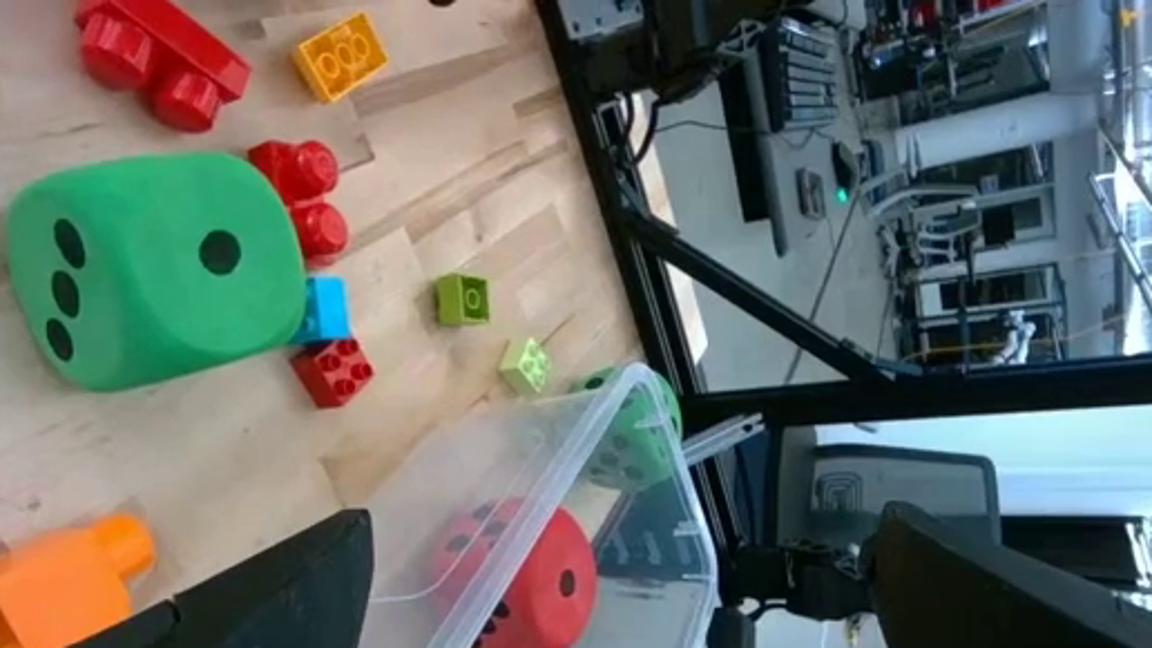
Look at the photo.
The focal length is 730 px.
> I'm curious how wide the red block seen at (331,365) is. Give it in mm.
35 mm
> Looking at this photo, what's the depth of the blue block seen at (327,291), in mm?
371 mm
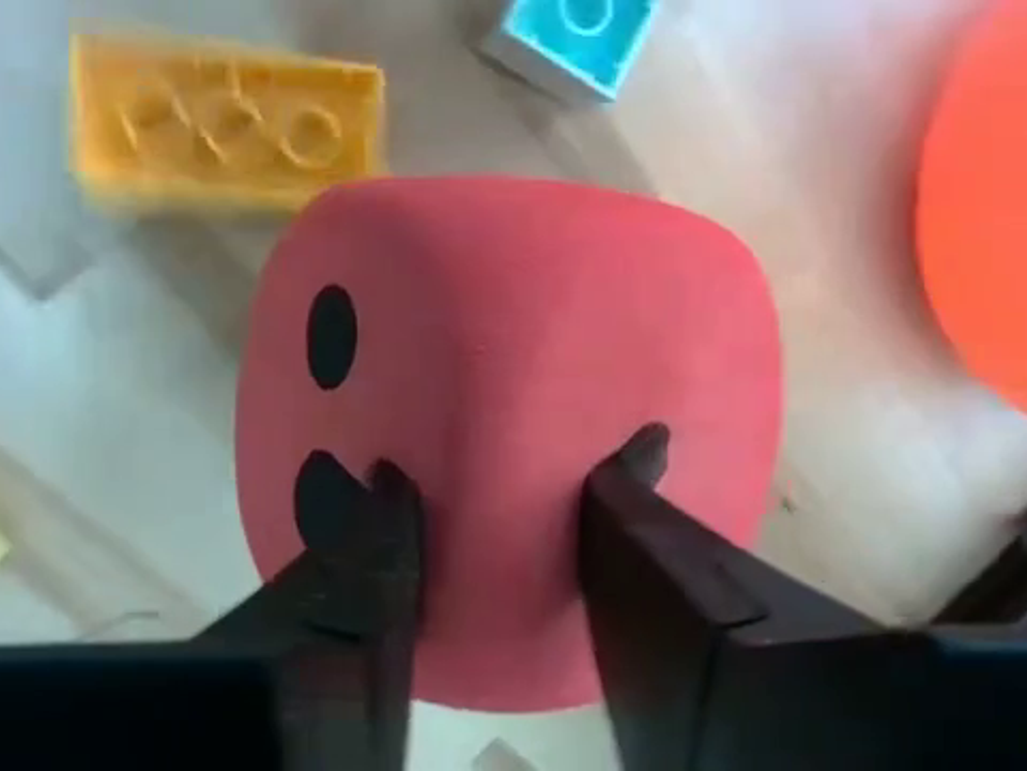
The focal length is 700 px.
> I'm curious how wide the yellow block seen at (219,125) is. Give it in mm.
34 mm
> Looking at this photo, what's the depth of the blue tile, in mm?
163 mm
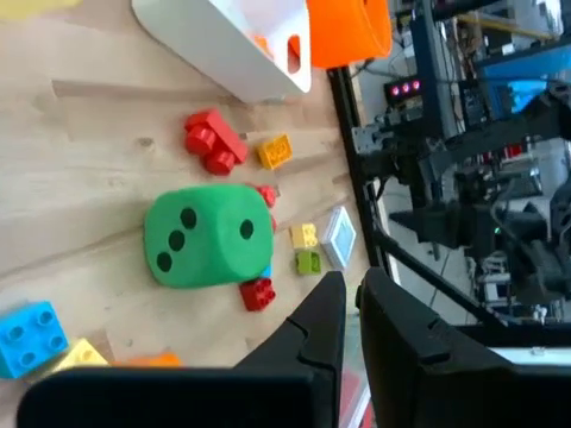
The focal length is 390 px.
> I'm curious how wide the green die seen at (209,238) is. Give it in mm.
74 mm
> Looking at this photo, what's the depth of the green die seen at (209,238), in mm?
283 mm
